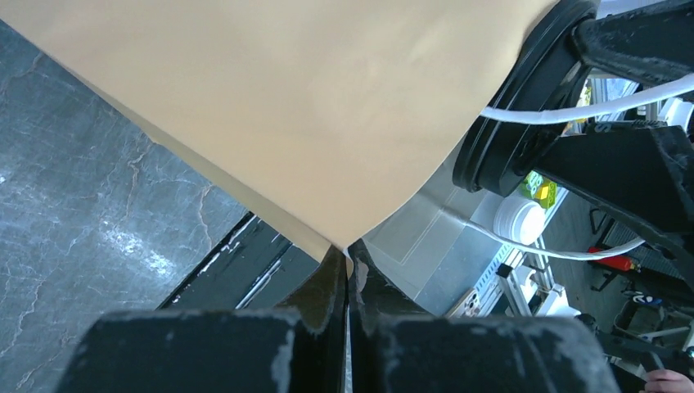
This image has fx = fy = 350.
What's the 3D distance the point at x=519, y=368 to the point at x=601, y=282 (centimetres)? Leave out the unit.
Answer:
501.6
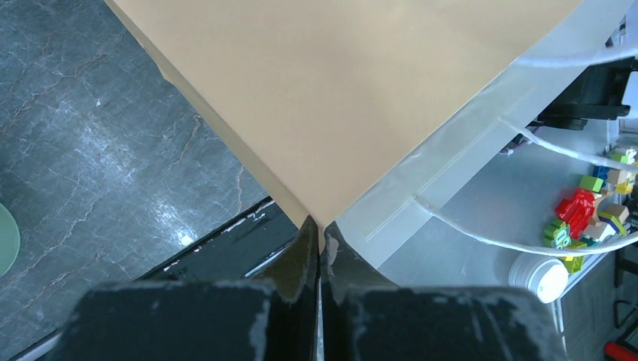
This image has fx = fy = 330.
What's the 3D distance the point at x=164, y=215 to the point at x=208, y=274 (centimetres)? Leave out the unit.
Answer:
8.4
